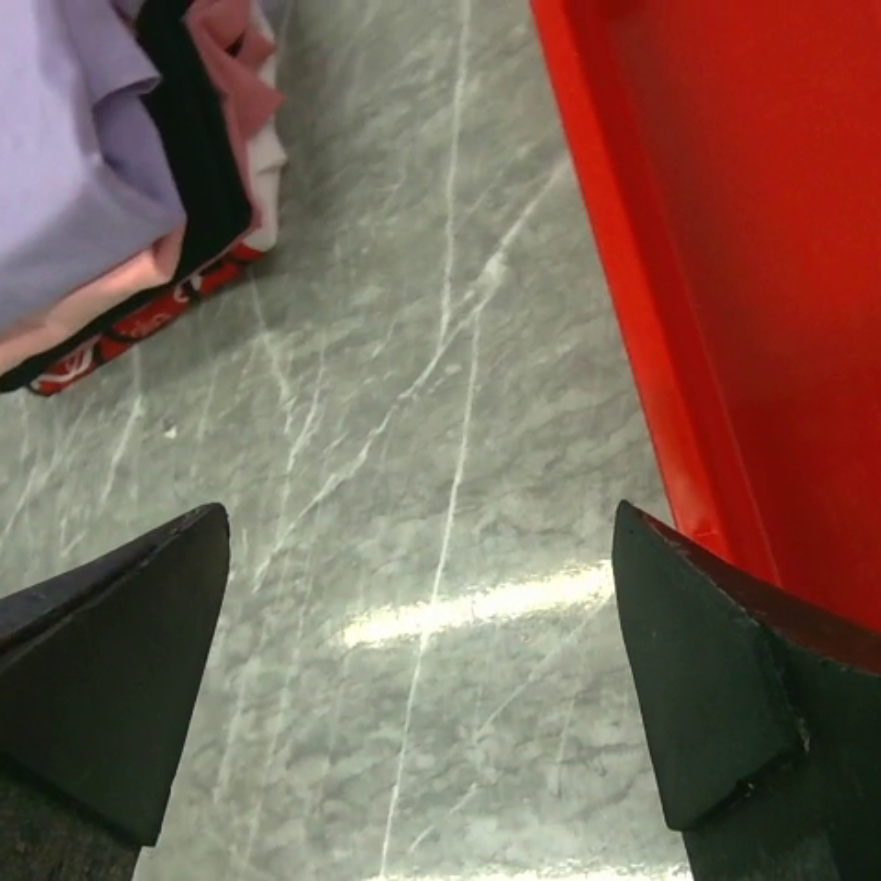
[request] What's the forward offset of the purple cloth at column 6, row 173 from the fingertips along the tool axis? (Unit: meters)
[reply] 0.251
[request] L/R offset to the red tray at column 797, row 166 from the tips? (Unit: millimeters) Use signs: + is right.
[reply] +155
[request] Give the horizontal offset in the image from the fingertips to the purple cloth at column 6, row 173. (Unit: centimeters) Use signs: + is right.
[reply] -21.7
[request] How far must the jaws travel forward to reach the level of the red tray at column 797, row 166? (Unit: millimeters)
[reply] 204
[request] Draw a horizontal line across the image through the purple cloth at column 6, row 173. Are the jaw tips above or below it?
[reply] below
